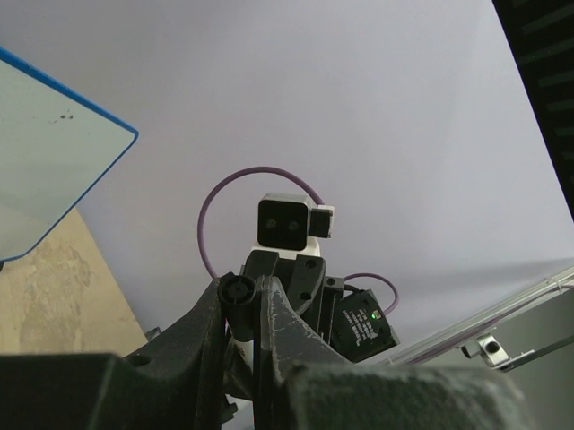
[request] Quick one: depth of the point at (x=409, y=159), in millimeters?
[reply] 832 mm
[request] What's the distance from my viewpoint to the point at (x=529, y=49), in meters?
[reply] 2.858 m
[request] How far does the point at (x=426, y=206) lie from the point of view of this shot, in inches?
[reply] 33.3 in
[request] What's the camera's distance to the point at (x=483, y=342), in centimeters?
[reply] 88.0 cm
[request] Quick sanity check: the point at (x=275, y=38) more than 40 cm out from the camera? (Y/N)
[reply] Y
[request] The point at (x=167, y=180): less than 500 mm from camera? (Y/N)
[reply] N
